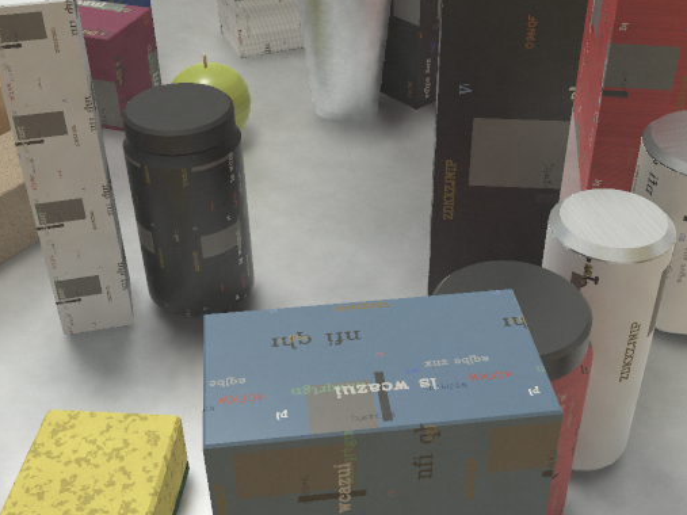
Is the can at (622, 298) or is the spot at (73, 225) the farther one from the camera? The spot at (73, 225)
How far off is the spot at (563, 222) from whoever took this picture? I need it in centimeters. 39.3 cm
Say which is more distant from the camera: the spot at (592, 26) or the box at (60, 142). The spot at (592, 26)
I want to know how far the spot at (10, 240) is from the can at (622, 298). I need it in centimeters. 39.1 cm
I need the depth offset of the cup at (344, 33) relative to the spot at (281, 343), please. I need it in centimeters. 41.0 cm
I need to know which of the spot at (554, 228) and the spot at (10, 240) is farther from the camera. The spot at (10, 240)
